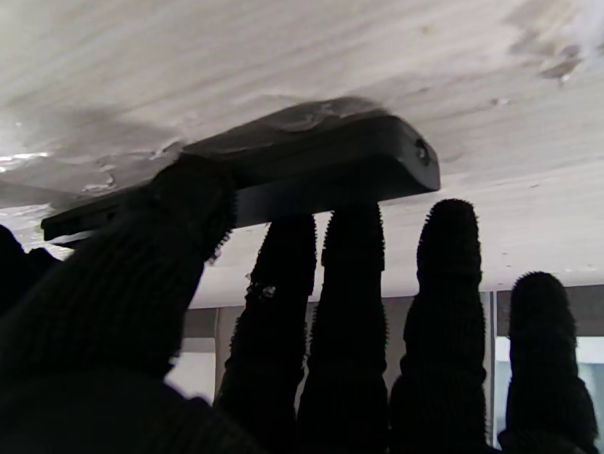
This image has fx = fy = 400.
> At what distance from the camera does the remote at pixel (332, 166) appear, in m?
0.090m.
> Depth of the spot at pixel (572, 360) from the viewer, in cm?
11.1cm.
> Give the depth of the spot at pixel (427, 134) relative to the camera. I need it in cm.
9.9cm.
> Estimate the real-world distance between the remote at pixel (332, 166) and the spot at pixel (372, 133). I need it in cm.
1.1cm.
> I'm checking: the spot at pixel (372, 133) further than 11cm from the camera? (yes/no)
No.
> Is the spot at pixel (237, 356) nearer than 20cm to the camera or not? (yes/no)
Yes.
